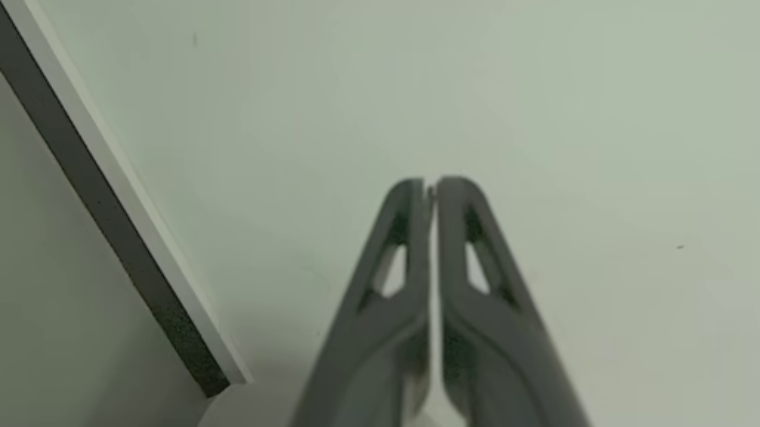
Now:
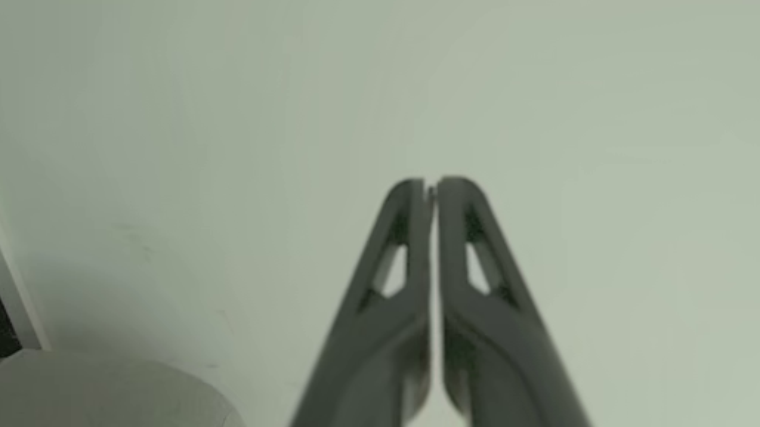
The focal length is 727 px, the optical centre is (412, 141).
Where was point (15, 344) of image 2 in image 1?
[224, 381]
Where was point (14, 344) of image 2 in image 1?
[222, 382]
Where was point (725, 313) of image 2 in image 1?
out of view
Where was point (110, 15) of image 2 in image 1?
[251, 67]
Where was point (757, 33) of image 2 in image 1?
out of view
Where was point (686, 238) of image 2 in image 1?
out of view
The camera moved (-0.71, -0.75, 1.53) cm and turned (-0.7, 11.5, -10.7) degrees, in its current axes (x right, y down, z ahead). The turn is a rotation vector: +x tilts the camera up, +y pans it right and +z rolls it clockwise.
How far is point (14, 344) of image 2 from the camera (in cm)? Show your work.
Same point in image 1: (222, 382)
Lens distortion: small
Without the rotation = (222, 382) rotated by (0.7, -11.5, 10.7) degrees = (11, 335)
Disparity in y = 335 − 344 = -9 px, too small to triangulate
Depth by eye ≈ 81.8 cm
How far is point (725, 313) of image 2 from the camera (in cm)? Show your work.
Same point in image 1: out of view, so can't triangulate
Depth by eye ≈ 78.5 cm
